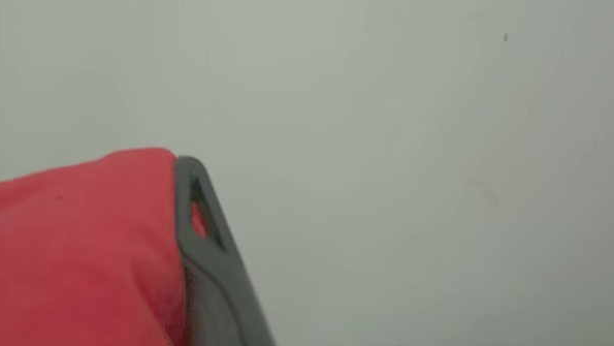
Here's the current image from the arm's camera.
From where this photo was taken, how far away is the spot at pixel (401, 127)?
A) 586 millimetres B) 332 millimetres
A

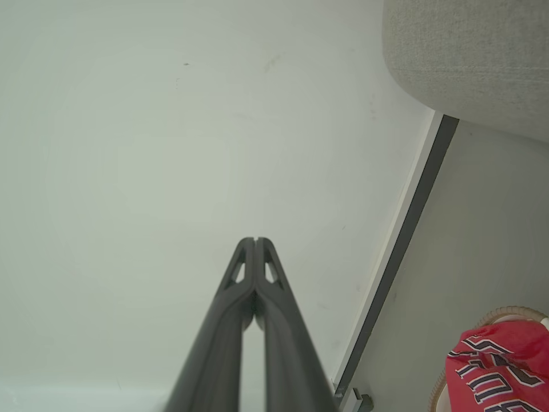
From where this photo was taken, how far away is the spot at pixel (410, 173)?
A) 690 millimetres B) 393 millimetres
A

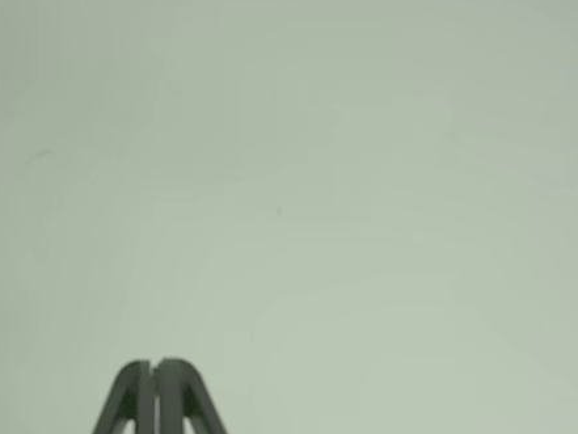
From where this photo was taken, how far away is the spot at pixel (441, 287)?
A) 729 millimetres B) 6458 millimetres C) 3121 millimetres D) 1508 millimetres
A

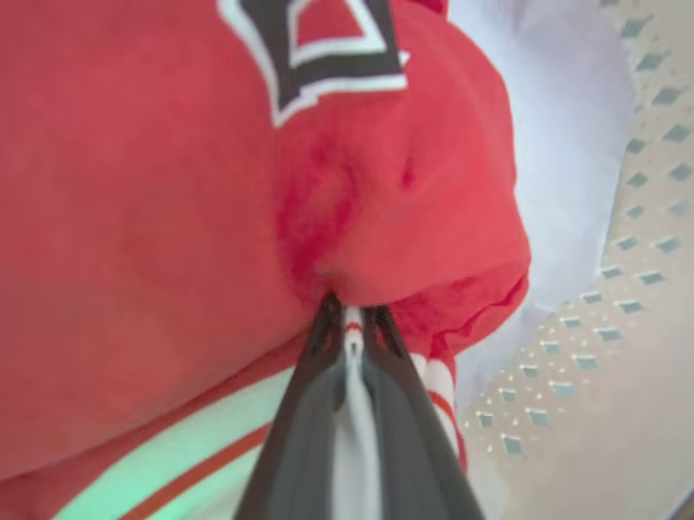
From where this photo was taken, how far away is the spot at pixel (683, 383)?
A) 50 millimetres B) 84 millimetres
B

